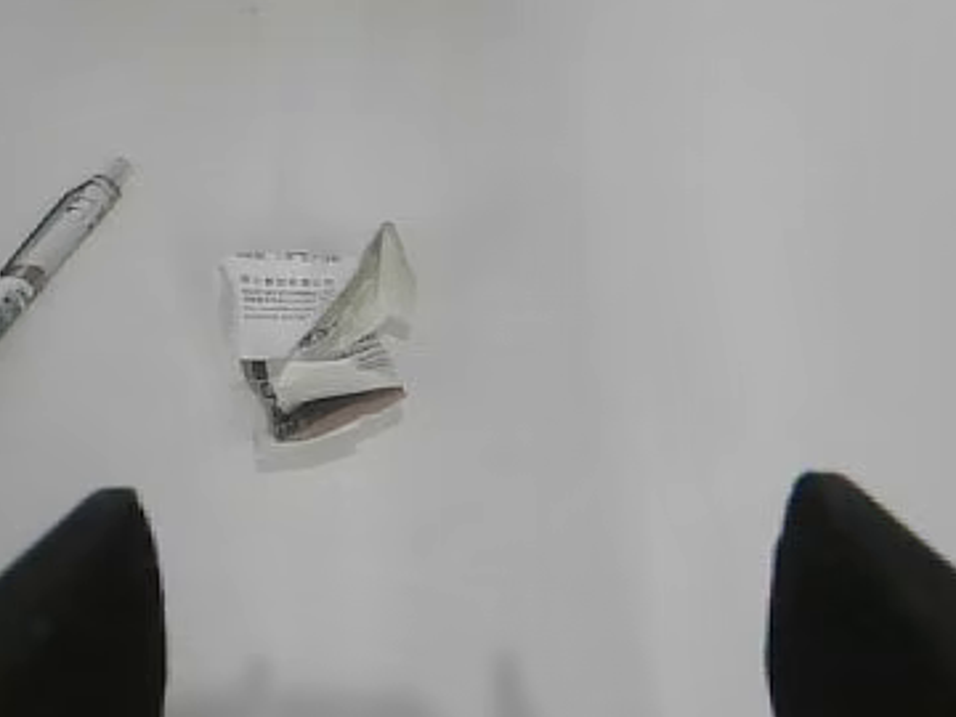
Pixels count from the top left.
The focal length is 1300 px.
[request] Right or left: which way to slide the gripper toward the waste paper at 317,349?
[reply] I'm going with left.
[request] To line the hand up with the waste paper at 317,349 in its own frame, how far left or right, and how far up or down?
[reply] You'd move 1.7 inches left and 4.0 inches down.
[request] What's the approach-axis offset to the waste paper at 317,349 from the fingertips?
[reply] Approximately 10.1 inches.
